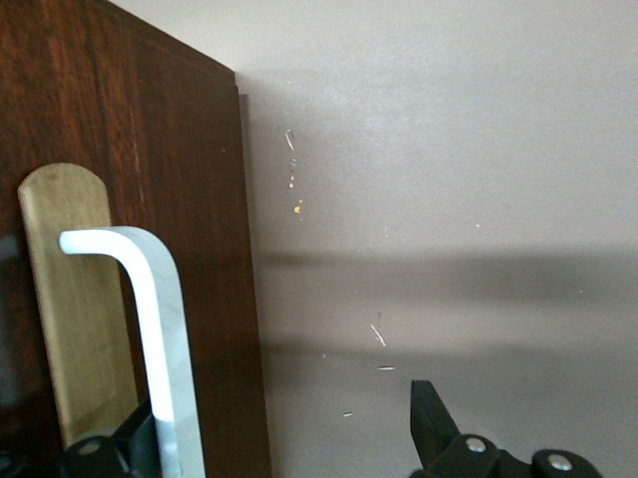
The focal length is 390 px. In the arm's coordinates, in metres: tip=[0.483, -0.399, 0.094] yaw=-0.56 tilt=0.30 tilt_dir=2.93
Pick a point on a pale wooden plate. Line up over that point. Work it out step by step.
Pale wooden plate: pixel (74, 309)
Going straight down, the gripper lands at: (350, 306)
Gap right in the picture: about -0.059 m
Gap up in the picture: about 0.048 m
Picture right, in the arm's axes = (cos(yaw), sin(yaw)) = (cos(-0.56), sin(-0.56)) = (0.847, -0.531)
Picture up, in the arm's axes = (-sin(yaw), cos(yaw)) = (0.531, 0.847)
Move = gap right * picture right + gap up * picture up = -0.059 * (0.847, -0.531) + 0.048 * (0.531, 0.847) = (-0.024, 0.072) m
Target = tip + move = (0.483, -0.399) + (-0.024, 0.072) = (0.459, -0.327) m
Length of the move = sqrt((-0.024)^2 + 0.072^2) = 0.076 m
Lined up before the move (within 0.02 m)? 0.076 >= 0.02, so no
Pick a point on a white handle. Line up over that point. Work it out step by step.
White handle: pixel (150, 328)
Going straight down, the gripper lands at: (350, 306)
Gap right in the picture: about -0.026 m
Gap up in the picture: about 0.046 m, after correcting for the viewing angle (in raw pixels, the point is below the landing spot)
Picture right, in the arm's axes = (cos(yaw), sin(yaw)) = (cos(-0.56), sin(-0.56)) = (0.847, -0.531)
Picture up, in the arm's axes = (-sin(yaw), cos(yaw)) = (0.531, 0.847)
Move = gap right * picture right + gap up * picture up = -0.026 * (0.847, -0.531) + 0.046 * (0.531, 0.847) = (0.002, 0.053) m
Target = tip + move = (0.483, -0.399) + (0.002, 0.053) = (0.485, -0.346) m
Length of the move = sqrt(0.002^2 + 0.053^2) = 0.053 m
Lined up before the move (within 0.02 m)? 0.053 >= 0.02, so no
